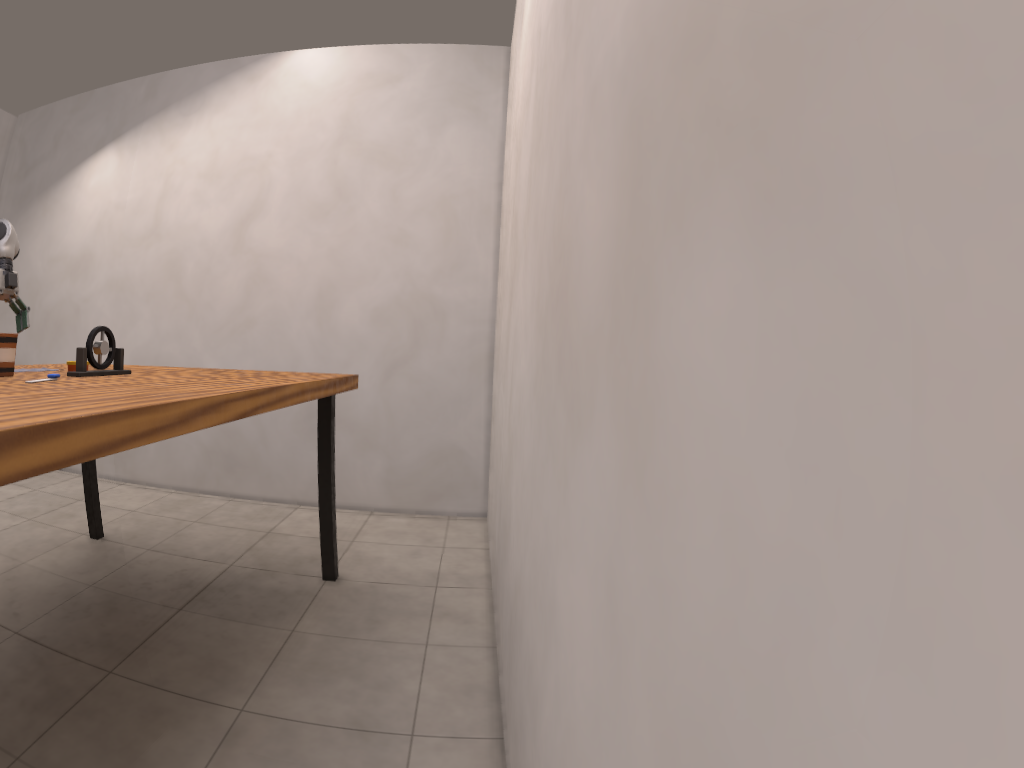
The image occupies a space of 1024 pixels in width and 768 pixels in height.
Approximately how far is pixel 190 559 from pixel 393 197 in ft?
6.381

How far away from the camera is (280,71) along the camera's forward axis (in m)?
2.363

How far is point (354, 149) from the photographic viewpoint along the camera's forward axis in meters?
2.425

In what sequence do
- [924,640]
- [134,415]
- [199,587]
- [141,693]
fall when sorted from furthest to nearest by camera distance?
[199,587]
[141,693]
[134,415]
[924,640]

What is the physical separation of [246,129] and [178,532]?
216.3 centimetres

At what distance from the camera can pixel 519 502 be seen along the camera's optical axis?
846 millimetres

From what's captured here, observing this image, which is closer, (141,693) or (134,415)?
(134,415)

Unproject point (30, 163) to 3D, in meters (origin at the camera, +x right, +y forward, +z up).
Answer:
(-3.451, 2.235, 1.580)

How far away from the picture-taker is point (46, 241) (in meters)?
2.290

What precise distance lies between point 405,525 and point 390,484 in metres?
0.263

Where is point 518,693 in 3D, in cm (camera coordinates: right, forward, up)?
(1.0, 70.0, -48.6)

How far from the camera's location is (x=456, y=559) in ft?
6.494

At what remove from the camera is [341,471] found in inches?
98.69

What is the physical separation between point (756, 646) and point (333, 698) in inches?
47.95

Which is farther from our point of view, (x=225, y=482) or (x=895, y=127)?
(x=225, y=482)

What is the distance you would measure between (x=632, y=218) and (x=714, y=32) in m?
0.122

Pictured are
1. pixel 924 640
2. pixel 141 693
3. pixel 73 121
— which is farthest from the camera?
pixel 73 121

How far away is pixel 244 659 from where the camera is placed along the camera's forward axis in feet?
3.568

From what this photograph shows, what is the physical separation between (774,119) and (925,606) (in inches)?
5.00

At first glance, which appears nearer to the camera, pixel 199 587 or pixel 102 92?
pixel 199 587

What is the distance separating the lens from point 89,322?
7.718ft

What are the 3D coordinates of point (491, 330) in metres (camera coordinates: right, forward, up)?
(-0.102, 2.523, 0.266)

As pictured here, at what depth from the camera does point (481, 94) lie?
245.4 cm
